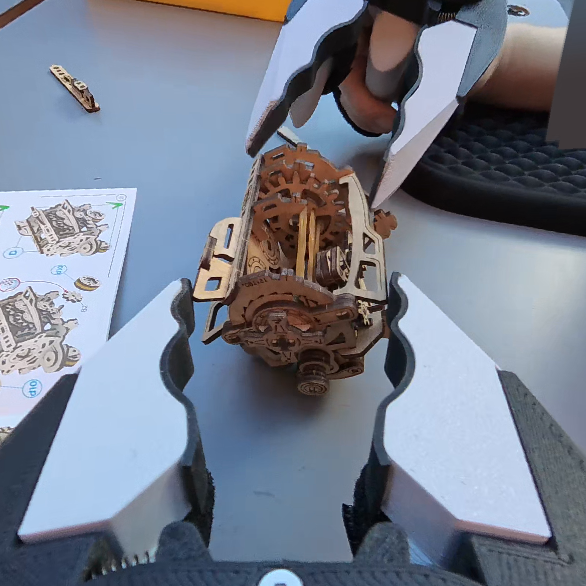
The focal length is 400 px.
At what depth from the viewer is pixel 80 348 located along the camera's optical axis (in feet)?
0.616

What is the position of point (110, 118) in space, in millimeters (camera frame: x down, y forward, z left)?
(-132, 318, 140)

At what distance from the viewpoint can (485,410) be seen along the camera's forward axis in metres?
0.079

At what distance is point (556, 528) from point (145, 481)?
0.065 meters

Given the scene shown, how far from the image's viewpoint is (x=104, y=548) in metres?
0.059

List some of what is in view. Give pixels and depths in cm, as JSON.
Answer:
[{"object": "table", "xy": [541, 328], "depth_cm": 21.6}]

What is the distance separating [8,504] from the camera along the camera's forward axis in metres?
0.063

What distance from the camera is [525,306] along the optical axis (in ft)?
0.740

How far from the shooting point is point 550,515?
6.1cm

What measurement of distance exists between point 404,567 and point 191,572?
28 millimetres

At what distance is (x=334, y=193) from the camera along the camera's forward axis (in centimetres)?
17.5

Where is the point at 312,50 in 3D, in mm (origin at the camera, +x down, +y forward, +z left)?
(-114, 200, -9)

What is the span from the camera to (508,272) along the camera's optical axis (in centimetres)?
24.1
